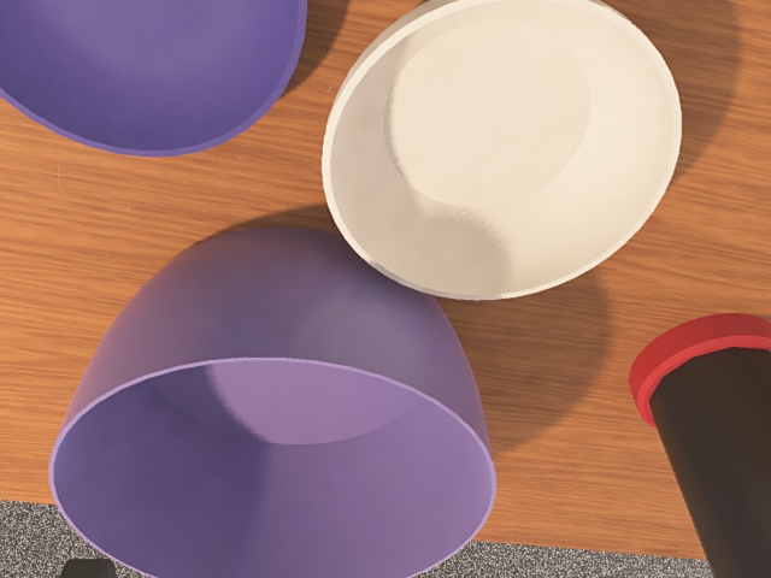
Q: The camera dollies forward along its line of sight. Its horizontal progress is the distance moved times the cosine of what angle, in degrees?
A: 48
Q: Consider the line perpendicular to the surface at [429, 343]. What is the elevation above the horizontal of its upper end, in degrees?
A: 3
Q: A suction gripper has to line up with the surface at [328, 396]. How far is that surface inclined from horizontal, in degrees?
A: 0
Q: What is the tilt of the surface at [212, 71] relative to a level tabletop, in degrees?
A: 32
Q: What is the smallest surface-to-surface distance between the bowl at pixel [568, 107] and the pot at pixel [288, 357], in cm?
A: 0.7
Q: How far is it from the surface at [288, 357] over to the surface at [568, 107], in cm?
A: 15.4
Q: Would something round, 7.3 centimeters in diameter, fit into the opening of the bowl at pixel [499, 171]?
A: Yes.
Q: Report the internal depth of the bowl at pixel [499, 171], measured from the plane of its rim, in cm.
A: 3.7
